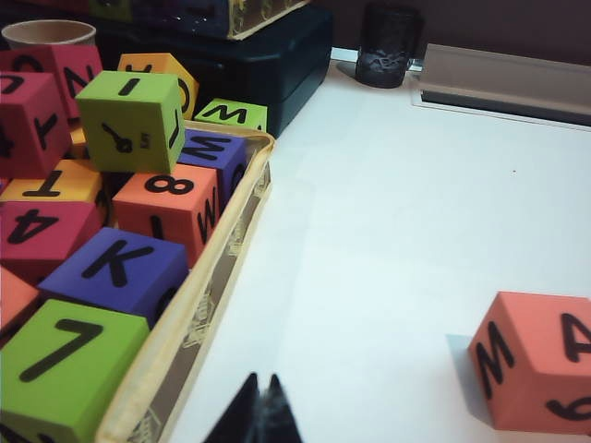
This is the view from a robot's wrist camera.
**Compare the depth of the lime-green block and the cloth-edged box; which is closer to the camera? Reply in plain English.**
Of the cloth-edged box and the lime-green block, the one nearer the lens is the cloth-edged box.

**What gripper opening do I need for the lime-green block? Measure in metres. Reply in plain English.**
The lime-green block has a width of 0.066 m.

